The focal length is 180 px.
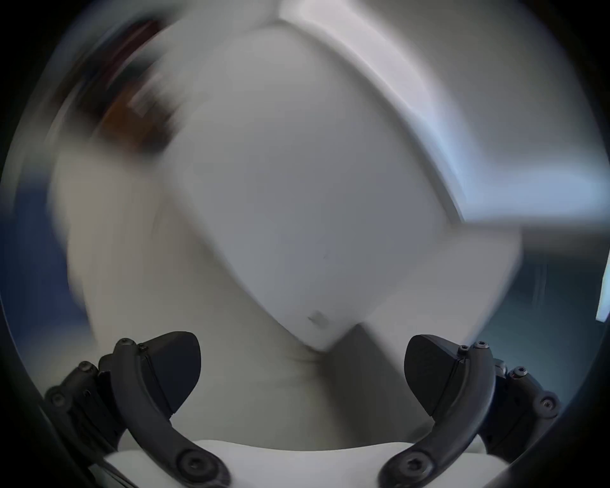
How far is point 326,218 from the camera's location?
1.341 metres

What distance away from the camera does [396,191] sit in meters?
1.405

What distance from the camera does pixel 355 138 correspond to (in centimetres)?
130.3

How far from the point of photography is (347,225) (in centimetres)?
136.9

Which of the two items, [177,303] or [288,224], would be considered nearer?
[177,303]

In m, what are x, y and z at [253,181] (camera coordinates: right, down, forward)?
(-0.378, -0.463, 1.243)

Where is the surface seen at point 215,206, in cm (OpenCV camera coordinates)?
(-66.7, -28.2, 122.4)

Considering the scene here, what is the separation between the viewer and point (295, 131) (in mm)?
1236

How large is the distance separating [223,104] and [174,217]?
102.0 centimetres

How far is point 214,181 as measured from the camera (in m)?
1.203

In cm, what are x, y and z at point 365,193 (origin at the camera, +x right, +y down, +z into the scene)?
(48.4, -41.2, 136.5)

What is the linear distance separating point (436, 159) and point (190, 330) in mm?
2354

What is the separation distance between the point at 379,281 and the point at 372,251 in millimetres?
281

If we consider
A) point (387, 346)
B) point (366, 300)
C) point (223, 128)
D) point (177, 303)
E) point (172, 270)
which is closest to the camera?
point (177, 303)

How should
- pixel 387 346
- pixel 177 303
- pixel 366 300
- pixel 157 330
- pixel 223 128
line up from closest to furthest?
pixel 157 330, pixel 177 303, pixel 387 346, pixel 223 128, pixel 366 300

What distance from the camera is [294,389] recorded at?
0.769 meters

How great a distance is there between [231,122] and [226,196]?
2.083 ft

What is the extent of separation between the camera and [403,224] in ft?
4.738

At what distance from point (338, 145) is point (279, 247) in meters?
0.937

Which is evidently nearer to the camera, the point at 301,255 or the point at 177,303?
the point at 177,303

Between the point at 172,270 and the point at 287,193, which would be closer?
the point at 172,270

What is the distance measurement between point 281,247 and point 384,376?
3.596 ft

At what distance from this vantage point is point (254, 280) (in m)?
1.311
